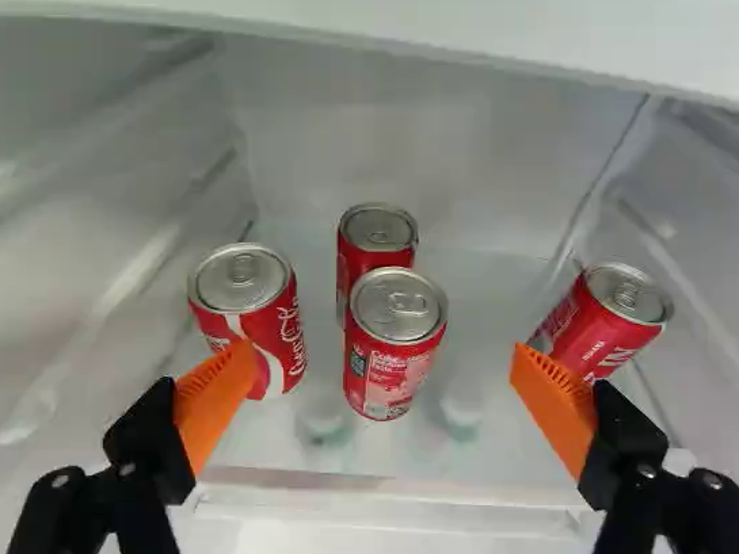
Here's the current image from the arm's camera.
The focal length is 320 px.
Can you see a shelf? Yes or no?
Yes
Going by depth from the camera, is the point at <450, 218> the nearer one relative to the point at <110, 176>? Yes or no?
No
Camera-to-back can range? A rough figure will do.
~9 in
